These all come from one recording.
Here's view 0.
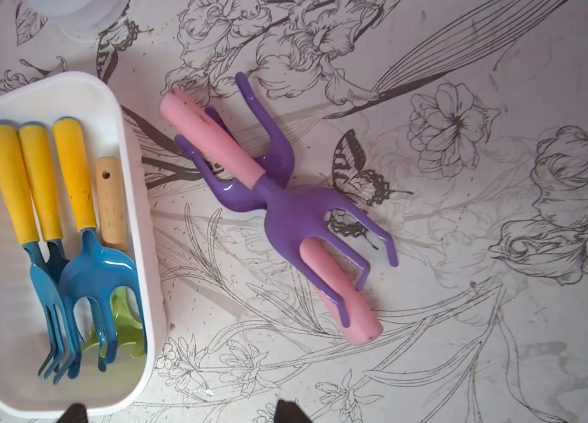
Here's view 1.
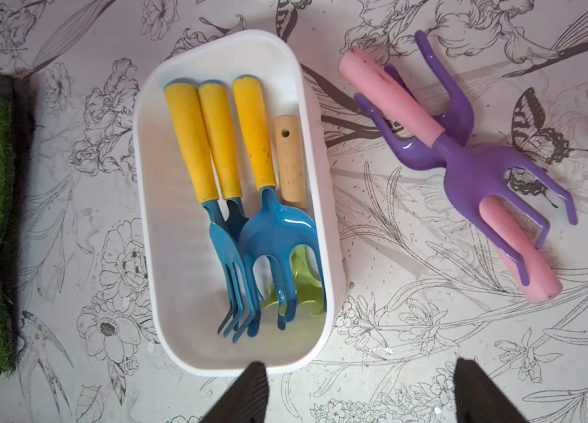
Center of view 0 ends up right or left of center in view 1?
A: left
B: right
B
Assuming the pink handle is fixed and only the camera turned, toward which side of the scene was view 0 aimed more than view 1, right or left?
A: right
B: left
A
